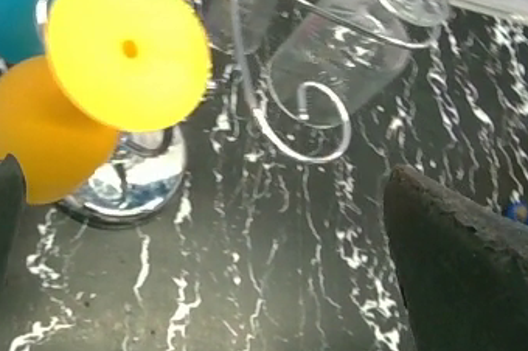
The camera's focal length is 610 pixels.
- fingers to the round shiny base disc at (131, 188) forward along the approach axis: 21.6 centimetres.
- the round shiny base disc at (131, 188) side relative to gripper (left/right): Left.
